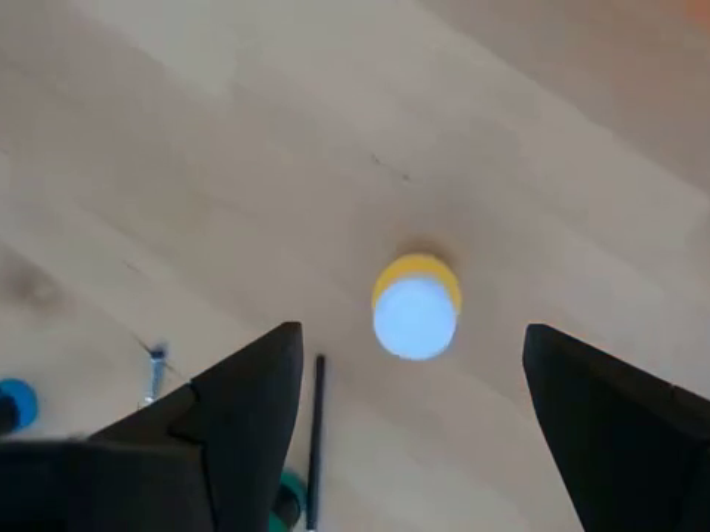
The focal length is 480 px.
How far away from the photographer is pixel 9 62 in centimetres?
27.4

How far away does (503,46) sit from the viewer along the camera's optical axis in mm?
230

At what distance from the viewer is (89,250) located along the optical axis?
283 mm

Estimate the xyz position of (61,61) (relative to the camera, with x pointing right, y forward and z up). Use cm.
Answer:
(-16.2, 26.9, 11.3)

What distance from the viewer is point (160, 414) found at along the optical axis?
2.59 inches

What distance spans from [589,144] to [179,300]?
23.4cm

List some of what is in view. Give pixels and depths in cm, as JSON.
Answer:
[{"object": "small yellow pot", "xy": [417, 308], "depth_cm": 15.5}]

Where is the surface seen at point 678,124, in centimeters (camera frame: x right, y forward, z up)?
(15.5, 22.1, 6.7)

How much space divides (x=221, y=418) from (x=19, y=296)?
294 millimetres

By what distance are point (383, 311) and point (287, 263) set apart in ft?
0.385

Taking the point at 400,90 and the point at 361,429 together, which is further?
the point at 361,429

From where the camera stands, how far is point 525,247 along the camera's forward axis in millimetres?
241

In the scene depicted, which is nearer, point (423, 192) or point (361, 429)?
point (423, 192)

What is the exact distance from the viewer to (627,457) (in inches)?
2.71

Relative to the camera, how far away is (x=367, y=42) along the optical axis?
240mm

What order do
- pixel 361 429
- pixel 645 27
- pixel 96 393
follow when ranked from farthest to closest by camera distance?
pixel 96 393 → pixel 361 429 → pixel 645 27

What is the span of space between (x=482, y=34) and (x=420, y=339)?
0.161m

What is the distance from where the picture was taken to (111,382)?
0.293m
